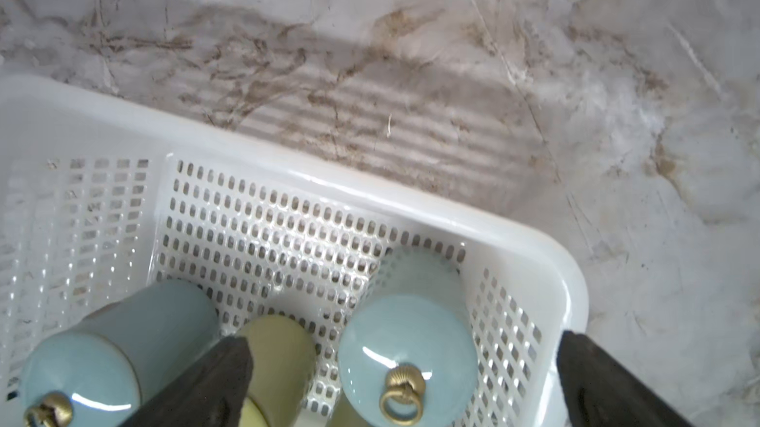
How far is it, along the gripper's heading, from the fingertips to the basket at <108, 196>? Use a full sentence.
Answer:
The remaining forward travel before the fingers are even with the basket at <108, 196> is 14.7cm.
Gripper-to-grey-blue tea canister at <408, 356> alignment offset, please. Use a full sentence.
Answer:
Before approaching the grey-blue tea canister at <408, 356>, the arm must first move 0.0cm to the right and 7.7cm down.
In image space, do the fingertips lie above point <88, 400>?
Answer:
Yes.
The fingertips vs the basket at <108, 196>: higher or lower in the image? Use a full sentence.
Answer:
The fingertips are lower in the image.
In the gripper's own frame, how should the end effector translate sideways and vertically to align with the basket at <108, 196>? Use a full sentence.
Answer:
The sideways and vertical offset from the gripper's axis to the basket at <108, 196> is 22.6cm to the left and 4.2cm down.
